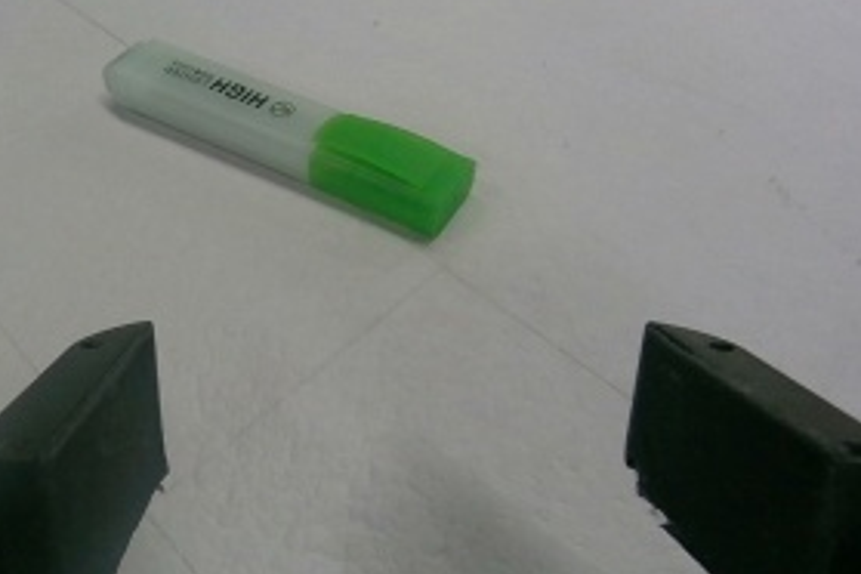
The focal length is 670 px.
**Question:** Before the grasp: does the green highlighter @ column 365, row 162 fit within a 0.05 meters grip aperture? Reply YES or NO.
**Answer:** YES

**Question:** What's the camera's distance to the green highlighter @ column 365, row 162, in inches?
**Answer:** 7 inches

